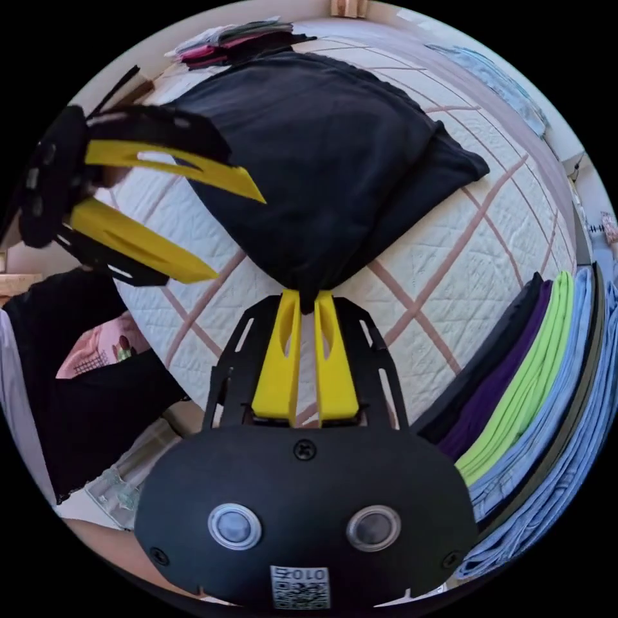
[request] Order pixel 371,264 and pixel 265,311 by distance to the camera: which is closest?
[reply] pixel 265,311
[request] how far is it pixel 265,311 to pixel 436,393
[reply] about 19.6 centimetres
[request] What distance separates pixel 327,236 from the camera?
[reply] about 14.2 centimetres
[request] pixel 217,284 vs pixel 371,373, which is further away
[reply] pixel 217,284
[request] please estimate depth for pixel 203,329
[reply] about 16.5 centimetres
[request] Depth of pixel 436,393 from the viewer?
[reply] about 15.8 centimetres
